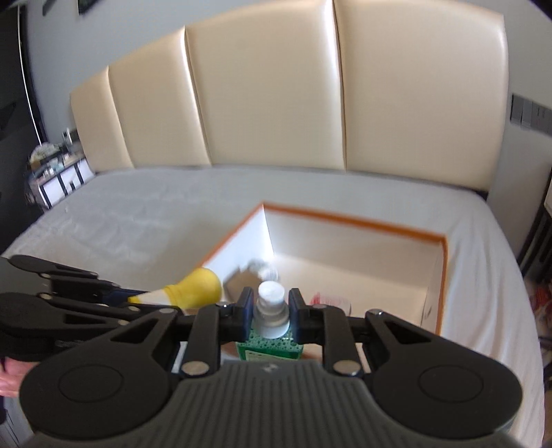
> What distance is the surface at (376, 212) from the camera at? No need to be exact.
55 cm
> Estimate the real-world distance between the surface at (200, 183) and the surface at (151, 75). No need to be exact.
46 cm
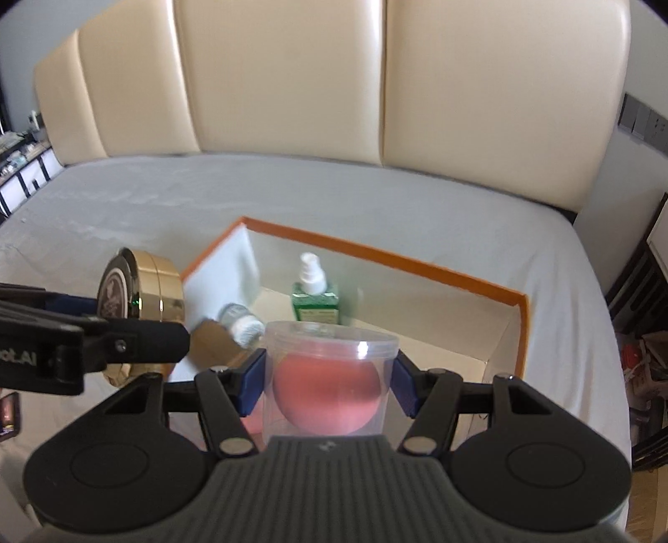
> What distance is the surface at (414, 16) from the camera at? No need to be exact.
37 cm
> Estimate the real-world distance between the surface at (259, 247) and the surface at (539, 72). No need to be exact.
53 cm
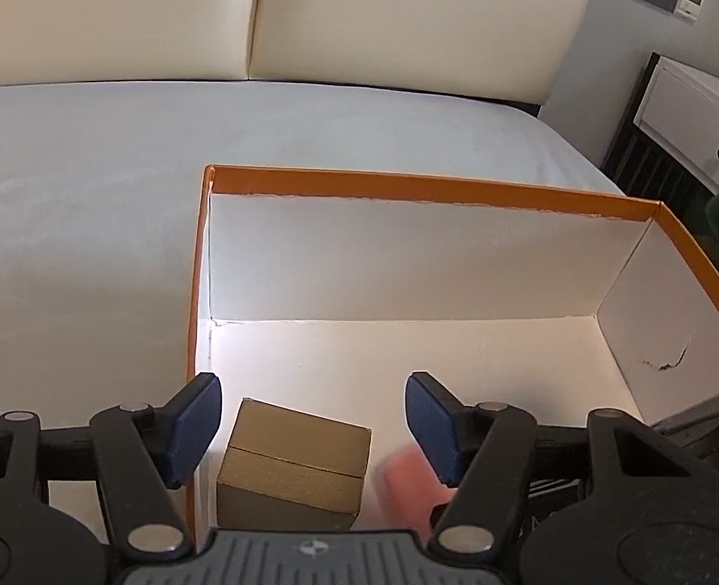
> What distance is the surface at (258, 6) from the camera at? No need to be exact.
54 cm
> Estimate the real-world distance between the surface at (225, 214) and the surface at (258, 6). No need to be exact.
39 cm
